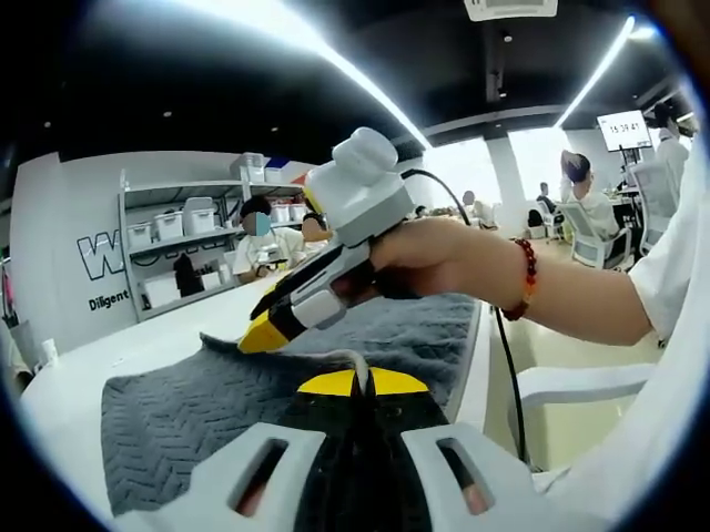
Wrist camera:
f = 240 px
The image puts the surface at x=530, y=274 at a depth of 5.8 in.
Out of the surface at x=518, y=153 and the surface at x=346, y=335, closest to the camera is the surface at x=346, y=335.
The camera is separated from the surface at x=468, y=185 by 186.3 in.
In this photo, of the surface at x=465, y=103 and the surface at x=417, y=329, the more distant one is the surface at x=465, y=103.
The surface at x=215, y=316 appears at a camera distance of 21.4 in.
The segment joining the surface at x=346, y=335 and the surface at x=465, y=103 has a length of 181.6 in.
